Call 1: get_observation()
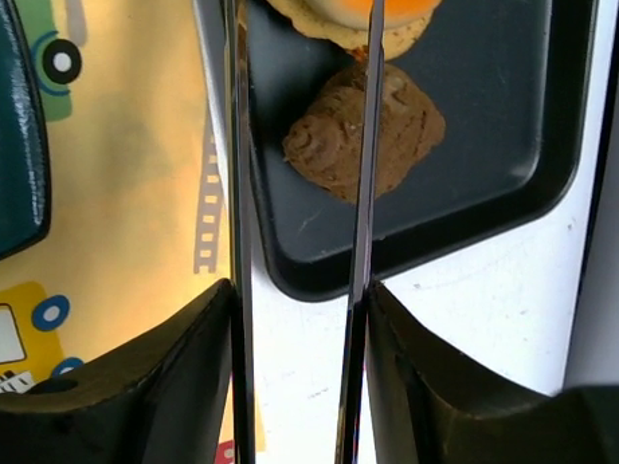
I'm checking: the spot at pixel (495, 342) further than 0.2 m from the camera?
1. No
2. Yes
2

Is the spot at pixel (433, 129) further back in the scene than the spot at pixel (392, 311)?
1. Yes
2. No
1

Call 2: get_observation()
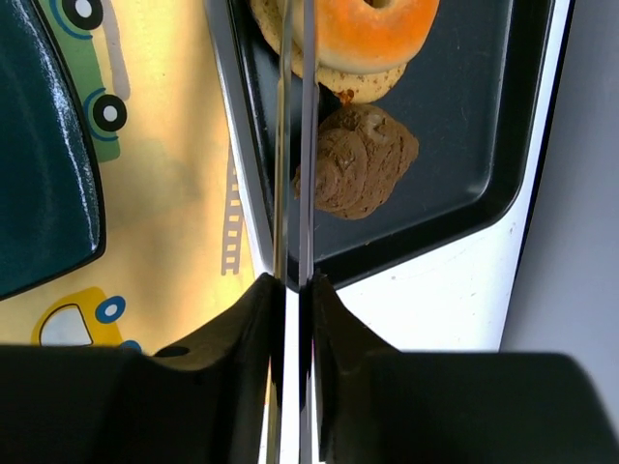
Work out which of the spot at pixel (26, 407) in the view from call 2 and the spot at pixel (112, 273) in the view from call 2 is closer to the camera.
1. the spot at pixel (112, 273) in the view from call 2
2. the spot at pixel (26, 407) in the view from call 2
2

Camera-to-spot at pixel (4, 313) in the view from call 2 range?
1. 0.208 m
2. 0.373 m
1

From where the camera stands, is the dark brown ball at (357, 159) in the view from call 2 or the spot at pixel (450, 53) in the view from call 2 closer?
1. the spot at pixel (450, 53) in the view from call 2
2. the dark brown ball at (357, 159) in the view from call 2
2

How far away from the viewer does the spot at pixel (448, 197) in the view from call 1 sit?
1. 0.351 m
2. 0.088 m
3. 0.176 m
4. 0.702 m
1

